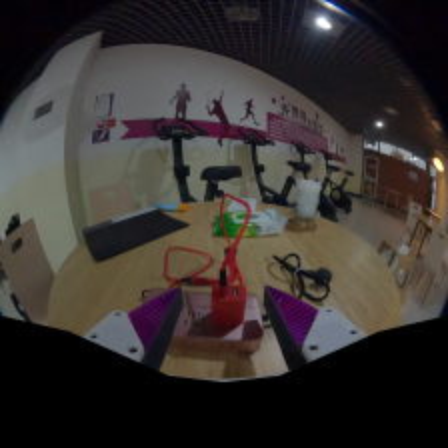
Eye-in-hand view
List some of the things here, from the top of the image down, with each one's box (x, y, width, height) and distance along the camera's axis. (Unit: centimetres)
exercise bike: [152, 118, 90, 84]; 142.2 cm
exercise bike: [238, 126, 72, 82]; 202.7 cm
exercise bike: [292, 140, 24, 40]; 272.0 cm
exercise bike: [318, 154, 22, 68]; 272.2 cm
exercise bike: [330, 170, 24, 44]; 369.7 cm
white plastic cup: [296, 180, 26, 38]; 50.7 cm
wooden chair: [88, 182, 48, 42]; 111.5 cm
black laptop: [82, 208, 108, 54]; 45.7 cm
green wet wipes pack: [212, 208, 76, 30]; 48.7 cm
black cable: [274, 254, 58, 48]; 26.5 cm
red charger: [212, 284, 34, 42]; 17.0 cm
pink tray: [144, 288, 120, 66]; 17.7 cm

